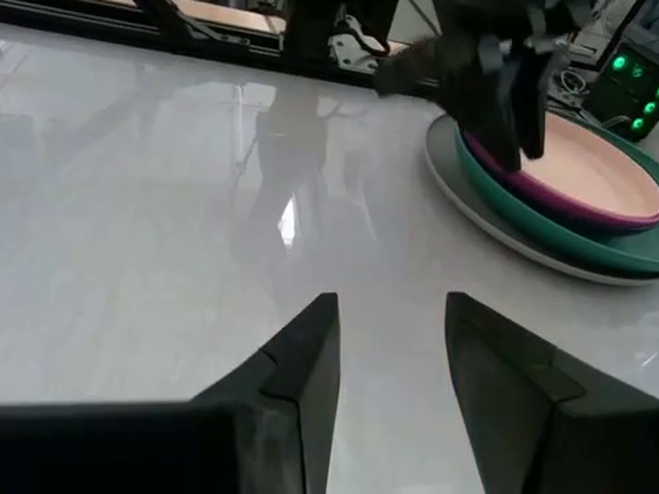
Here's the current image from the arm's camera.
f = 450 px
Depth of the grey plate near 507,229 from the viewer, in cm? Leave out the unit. 35.2
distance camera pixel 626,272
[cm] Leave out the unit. 34.1
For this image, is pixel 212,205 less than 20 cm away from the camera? Nope.
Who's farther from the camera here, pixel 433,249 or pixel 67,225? pixel 433,249
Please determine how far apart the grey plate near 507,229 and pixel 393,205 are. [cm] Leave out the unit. 9.3
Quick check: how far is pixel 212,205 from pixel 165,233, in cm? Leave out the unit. 4.3
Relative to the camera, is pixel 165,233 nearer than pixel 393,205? Yep.
